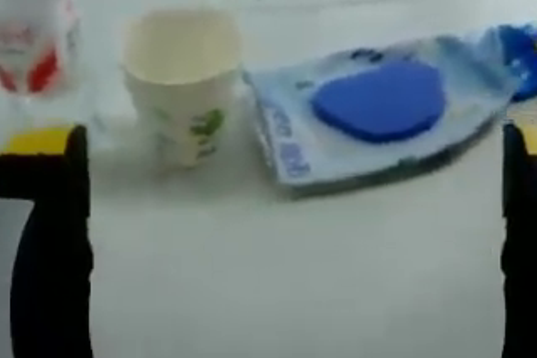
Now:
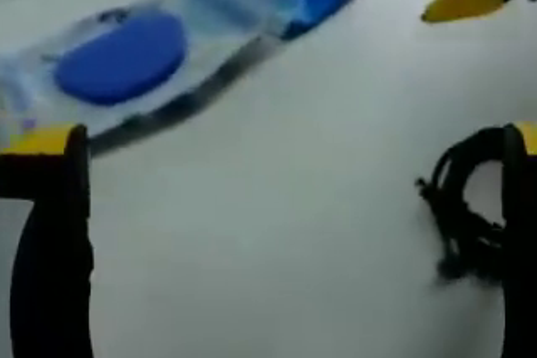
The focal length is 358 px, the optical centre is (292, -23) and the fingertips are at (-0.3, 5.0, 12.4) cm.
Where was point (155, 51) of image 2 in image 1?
[419, 99]
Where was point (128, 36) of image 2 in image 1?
[389, 79]
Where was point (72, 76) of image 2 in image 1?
[334, 108]
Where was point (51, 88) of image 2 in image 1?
[310, 115]
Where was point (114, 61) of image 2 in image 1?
[378, 101]
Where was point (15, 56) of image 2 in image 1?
[267, 76]
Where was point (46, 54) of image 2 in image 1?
[300, 81]
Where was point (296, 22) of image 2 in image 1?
[518, 92]
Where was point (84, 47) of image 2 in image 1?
[342, 81]
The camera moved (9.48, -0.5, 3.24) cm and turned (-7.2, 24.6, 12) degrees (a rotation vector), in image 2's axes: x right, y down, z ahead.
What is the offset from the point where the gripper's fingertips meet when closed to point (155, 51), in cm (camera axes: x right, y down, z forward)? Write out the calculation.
In image 1: (419, 99)
Lens distortion: too large to triangulate
Depth by eye ≈ 24.0 cm
Right of the camera ≈ -9.9 cm
Down from the camera ≈ 5.3 cm
From the fingertips = (right, down, depth) − fingertips = (-9.9, 5.3, 24.0) − (-0.3, 5.0, 12.4) = (-9.6, 0.3, 11.6) cm
Between the fingers? no
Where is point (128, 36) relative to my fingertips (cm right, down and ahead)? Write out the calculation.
In image 1: (389, 79)
Lens distortion: too large to triangulate
Depth by eye ≈ 25.1 cm
Right of the camera ≈ -12.6 cm
Down from the camera ≈ 4.5 cm
From the fingertips = (right, down, depth) − fingertips = (-12.6, 4.5, 25.1) − (-0.3, 5.0, 12.4) = (-12.3, -0.5, 12.7) cm
Between the fingers? no
